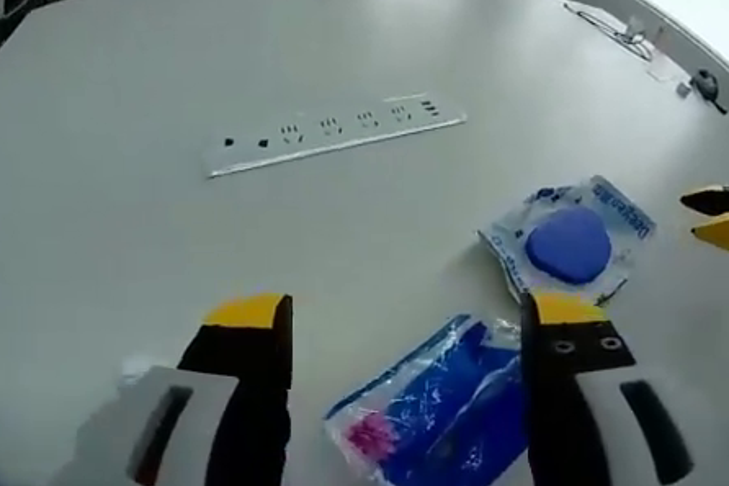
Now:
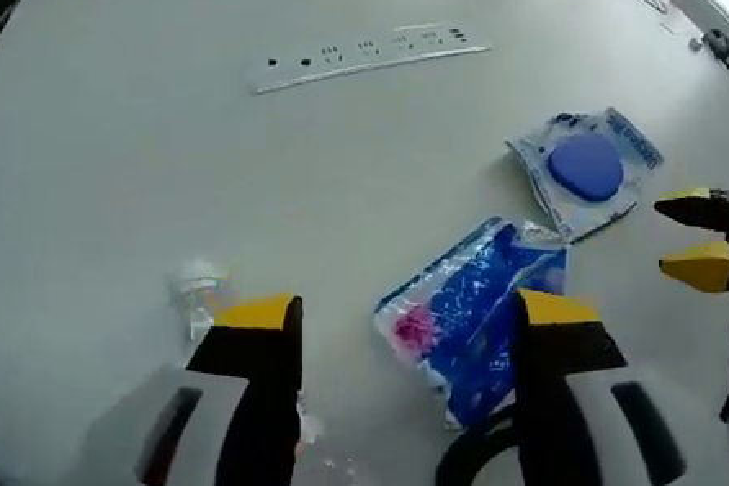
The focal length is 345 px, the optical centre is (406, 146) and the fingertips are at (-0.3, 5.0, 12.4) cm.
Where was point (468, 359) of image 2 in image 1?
[426, 469]
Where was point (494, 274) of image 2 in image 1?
[460, 378]
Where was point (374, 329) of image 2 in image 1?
[325, 436]
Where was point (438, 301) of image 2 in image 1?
[397, 409]
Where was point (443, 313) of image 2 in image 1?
[402, 418]
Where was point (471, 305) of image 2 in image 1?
[434, 410]
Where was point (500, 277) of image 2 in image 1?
[467, 382]
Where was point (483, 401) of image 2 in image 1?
out of view
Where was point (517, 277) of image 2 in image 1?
[486, 381]
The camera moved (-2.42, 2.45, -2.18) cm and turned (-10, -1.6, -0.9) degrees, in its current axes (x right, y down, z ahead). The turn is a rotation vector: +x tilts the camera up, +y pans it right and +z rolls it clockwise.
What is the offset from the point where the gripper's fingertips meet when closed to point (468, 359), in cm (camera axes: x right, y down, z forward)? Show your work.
Match in image 1: (426, 469)
Lens distortion: too large to triangulate
Estimated depth ≈ 17.3 cm
Right of the camera ≈ 3.6 cm
Down from the camera ≈ 12.5 cm
Offset = (right, down, depth) - fingertips = (3.6, 12.5, 17.3) - (-0.3, 5.0, 12.4) = (3.9, 7.5, 4.9) cm
Between the fingers? no
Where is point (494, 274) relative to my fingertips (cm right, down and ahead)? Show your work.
Match in image 1: (460, 378)
Lens distortion: large, but it mostly cancels out here
With the camera's turn undone = (460, 378) rotated by (10, 1.6, 0.9) degrees = (462, 301)
Shift in x = 462 - 494 = -32 px
Pixels from centre = 462 - 406 = 56 px
Depth = (focal length × move right - pixels from centre × move ahead) / shift = (345 × (-2.42) - 56 × (-2.18)) / (-32) = (-834.9 - (-122.08)) / (-32) = -712.82 / (-32) = 22.3 cm
Right of the camera ≈ 6.1 cm
Down from the camera ≈ 8.9 cm
Offset = (right, down, depth) - fingertips = (6.1, 8.9, 22.3) - (-0.3, 5.0, 12.4) = (6.4, 3.9, 9.9) cm
Between the fingers? no
